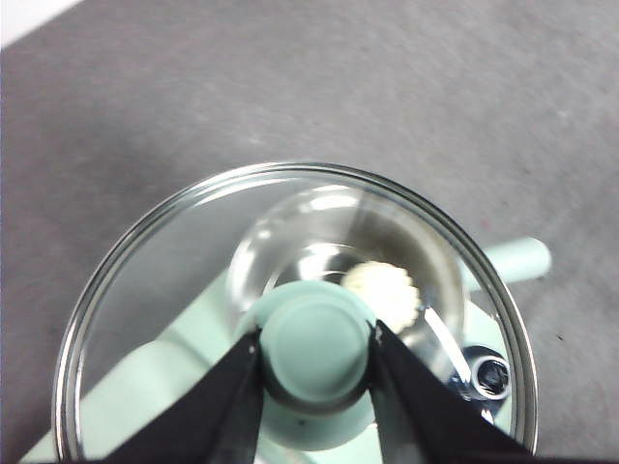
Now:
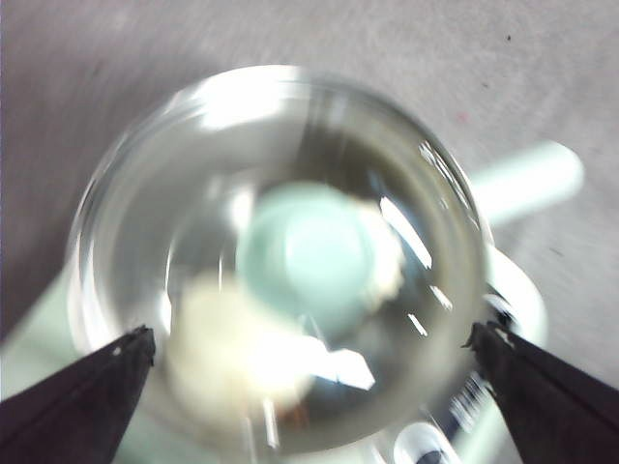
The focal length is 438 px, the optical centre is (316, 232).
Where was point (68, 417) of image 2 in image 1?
on the gripper
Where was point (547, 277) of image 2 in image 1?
[551, 356]
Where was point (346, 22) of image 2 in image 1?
[404, 152]
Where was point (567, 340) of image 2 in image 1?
[566, 411]
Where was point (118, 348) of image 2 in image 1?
on the gripper
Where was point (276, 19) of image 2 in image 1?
[355, 147]
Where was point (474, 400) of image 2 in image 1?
hidden
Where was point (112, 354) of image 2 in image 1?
on the gripper
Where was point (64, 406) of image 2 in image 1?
on the gripper
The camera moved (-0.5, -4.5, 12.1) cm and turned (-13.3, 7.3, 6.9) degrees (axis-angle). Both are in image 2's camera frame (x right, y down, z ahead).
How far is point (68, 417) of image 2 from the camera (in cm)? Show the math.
In image 1: it moves with the camera, so can't triangulate
Depth by eye ≈ 8.7 cm
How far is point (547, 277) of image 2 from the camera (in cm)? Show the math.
In image 1: (551, 356)
Lens distortion: small
With the camera's turn undone = (551, 356) rotated by (13.3, -7.3, -6.9) degrees = (484, 224)
Disparity in x = 484 − 547 = -63 px
Pixels from centre = 484 − 316 = 168 px
Depth = (focal length × move right − pixels from centre × move ahead) / disparity = (438 × (-0.5) − 168 × 12.1) / (-63) = (-219 − 2032.8) / (-63) = -2251.8 / (-63) = 35.7 cm
